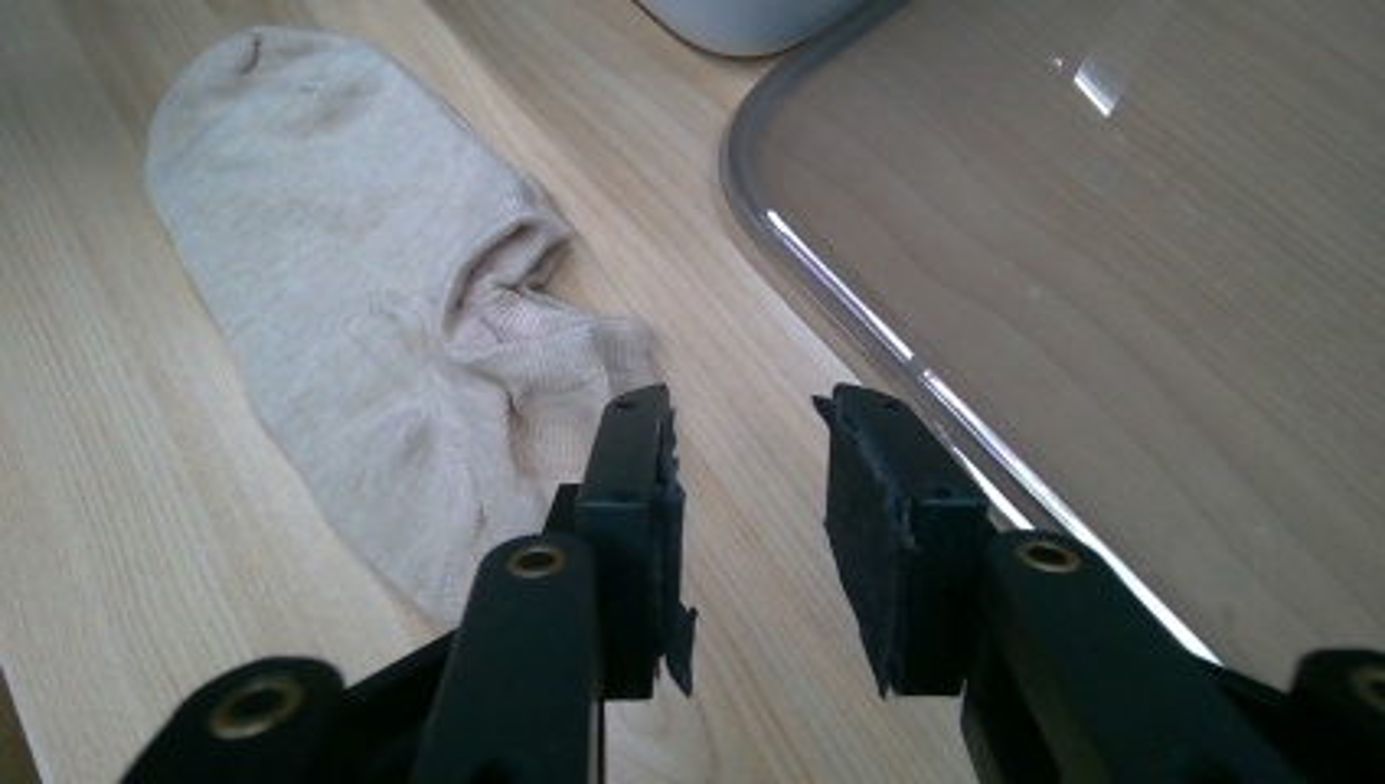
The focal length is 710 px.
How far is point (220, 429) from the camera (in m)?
0.176
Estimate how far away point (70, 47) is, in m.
0.222
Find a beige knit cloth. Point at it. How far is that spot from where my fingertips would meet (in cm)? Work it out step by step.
Where the fingertips would meet: pixel (747, 433), depth ≈ 11.2 cm
Beige knit cloth: pixel (367, 236), depth ≈ 18.8 cm
Forward = object depth − fingertip depth = 18.8 − 11.2 = 7.6 cm
Right of the fingertips ≈ -9.5 cm
Down from the fingertips ≈ -4.8 cm
Distance = √(forward² + right² + down²) = √(7.6² + (-9.5)² + (-4.8)²) = 13.1 cm
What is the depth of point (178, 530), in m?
0.169
